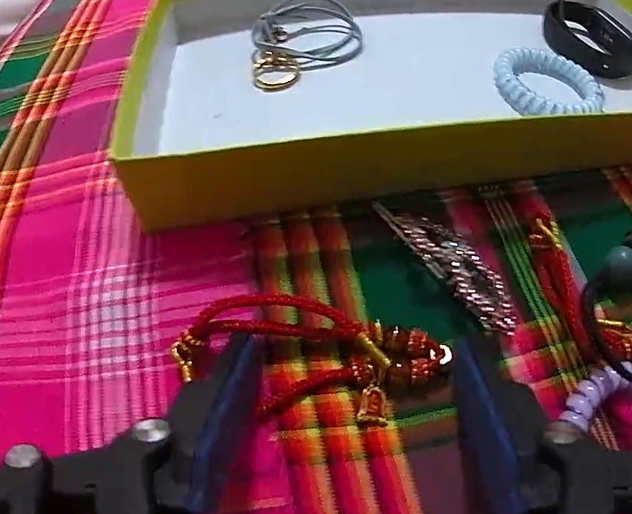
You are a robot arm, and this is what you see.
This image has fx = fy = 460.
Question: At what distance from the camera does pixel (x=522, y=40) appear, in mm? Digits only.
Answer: 211

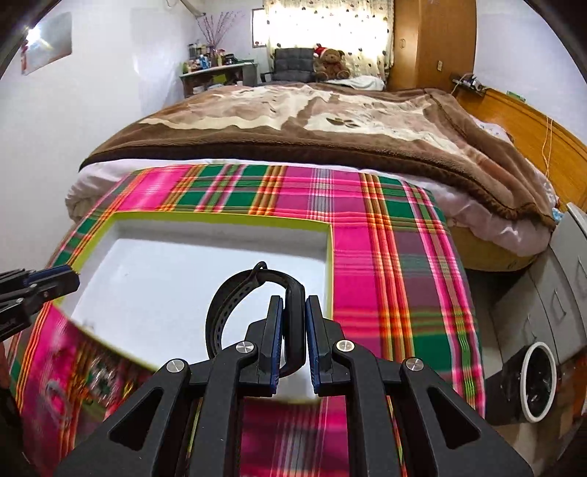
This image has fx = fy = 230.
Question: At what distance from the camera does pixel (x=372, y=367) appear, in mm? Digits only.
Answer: 62

